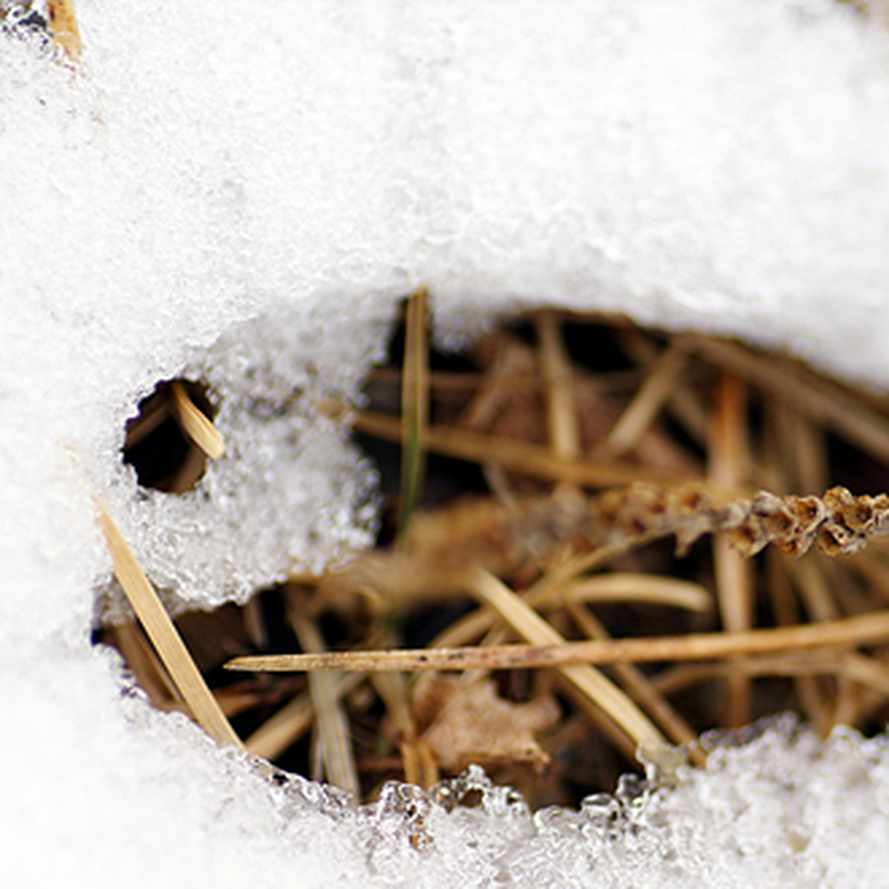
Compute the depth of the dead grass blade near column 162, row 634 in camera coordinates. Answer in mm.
From where the picture was taken, the dead grass blade near column 162, row 634 is about 105 millimetres away.
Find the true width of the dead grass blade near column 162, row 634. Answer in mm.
In reality, the dead grass blade near column 162, row 634 is 2 millimetres wide.
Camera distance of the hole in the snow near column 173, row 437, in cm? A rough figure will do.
From where the picture was taken, the hole in the snow near column 173, row 437 is about 11 centimetres away.
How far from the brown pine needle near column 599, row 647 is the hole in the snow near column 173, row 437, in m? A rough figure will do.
Between the hole in the snow near column 173, row 437 and the brown pine needle near column 599, row 647, the distance is 0.04 metres.
